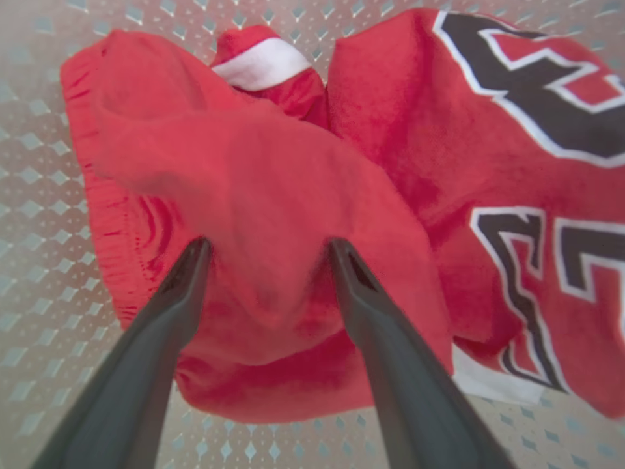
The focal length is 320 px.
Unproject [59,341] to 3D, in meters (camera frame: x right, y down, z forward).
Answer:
(-0.099, 0.042, 0.115)

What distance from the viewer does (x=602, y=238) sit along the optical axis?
8.5 cm

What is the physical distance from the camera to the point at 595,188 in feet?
0.284

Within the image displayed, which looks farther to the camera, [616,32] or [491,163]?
[616,32]

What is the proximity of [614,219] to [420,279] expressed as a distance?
55mm

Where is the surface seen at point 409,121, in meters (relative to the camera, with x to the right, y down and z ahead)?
(0.036, -0.042, 0.120)

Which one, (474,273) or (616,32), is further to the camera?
(616,32)

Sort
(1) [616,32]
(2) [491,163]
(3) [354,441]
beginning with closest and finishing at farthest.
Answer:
(2) [491,163]
(3) [354,441]
(1) [616,32]

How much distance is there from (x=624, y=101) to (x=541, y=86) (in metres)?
0.020

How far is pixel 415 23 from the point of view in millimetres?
117

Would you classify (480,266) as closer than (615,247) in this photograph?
No

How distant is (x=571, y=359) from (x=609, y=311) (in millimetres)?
23

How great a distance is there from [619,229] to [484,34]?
0.244 feet

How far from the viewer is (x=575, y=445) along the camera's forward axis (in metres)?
0.153

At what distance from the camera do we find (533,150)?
95mm

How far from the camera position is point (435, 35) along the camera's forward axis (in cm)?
11.1

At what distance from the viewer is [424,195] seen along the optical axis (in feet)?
0.399

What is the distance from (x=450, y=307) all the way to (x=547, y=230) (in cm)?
4.7

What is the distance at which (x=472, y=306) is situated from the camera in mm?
128

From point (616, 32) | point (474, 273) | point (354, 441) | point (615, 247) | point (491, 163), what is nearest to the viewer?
point (615, 247)

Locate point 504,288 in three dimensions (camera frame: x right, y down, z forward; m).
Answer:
(0.069, 0.019, 0.119)

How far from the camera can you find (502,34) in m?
0.109

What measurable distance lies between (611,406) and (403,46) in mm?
129
